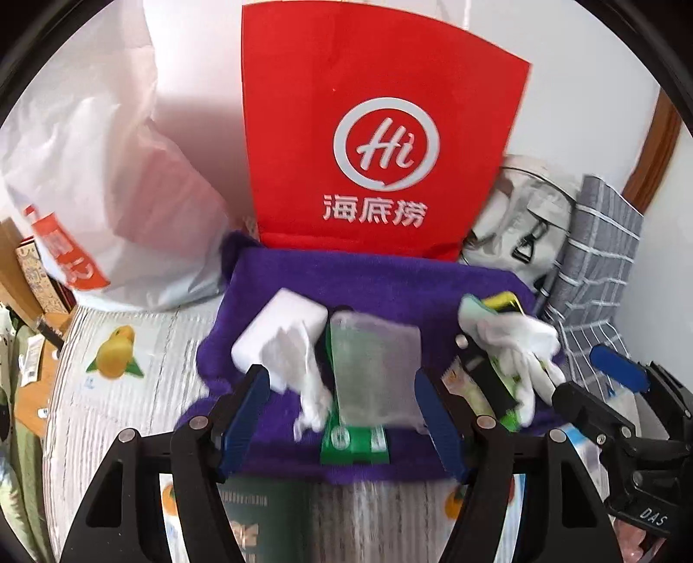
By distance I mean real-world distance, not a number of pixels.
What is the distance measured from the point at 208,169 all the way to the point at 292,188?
6.17 inches

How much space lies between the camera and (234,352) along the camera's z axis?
0.631 ft

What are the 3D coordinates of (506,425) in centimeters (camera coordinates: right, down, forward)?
(14.9, 11.2, 18.8)

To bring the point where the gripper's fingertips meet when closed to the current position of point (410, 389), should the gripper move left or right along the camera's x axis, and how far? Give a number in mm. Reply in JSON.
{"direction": "right", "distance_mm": 62}

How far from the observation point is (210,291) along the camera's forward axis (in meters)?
0.253

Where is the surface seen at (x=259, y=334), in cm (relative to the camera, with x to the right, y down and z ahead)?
(-6.5, 2.7, 20.4)

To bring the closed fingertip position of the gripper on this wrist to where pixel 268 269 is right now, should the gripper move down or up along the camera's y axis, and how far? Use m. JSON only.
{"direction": "up", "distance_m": 0.067}

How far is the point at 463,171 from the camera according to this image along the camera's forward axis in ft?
0.656

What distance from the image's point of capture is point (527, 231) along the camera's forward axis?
0.263 meters

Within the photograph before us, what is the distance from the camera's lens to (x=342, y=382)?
0.702 ft

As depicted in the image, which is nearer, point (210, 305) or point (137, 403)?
point (137, 403)

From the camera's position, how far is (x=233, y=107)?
22.4 cm

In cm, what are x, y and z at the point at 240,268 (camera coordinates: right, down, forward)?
(-10.0, -3.2, 24.7)

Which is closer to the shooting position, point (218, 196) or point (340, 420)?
point (340, 420)

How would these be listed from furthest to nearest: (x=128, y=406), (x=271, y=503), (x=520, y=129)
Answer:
(x=520, y=129) → (x=128, y=406) → (x=271, y=503)

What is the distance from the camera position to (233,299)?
9.02 inches

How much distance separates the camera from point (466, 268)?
0.288m

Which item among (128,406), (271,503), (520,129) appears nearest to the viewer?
(271,503)

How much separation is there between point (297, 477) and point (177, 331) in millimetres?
189

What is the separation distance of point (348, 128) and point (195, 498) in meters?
0.221

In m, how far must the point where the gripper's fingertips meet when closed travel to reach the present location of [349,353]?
0.102

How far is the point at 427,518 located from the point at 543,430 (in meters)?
0.134

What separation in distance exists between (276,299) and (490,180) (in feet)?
0.755

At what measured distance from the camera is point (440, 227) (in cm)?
25.2

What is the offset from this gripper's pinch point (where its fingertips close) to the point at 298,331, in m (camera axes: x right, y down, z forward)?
(-0.032, -0.012, 0.067)

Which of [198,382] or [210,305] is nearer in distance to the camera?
[198,382]

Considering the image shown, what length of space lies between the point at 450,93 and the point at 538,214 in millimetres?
188
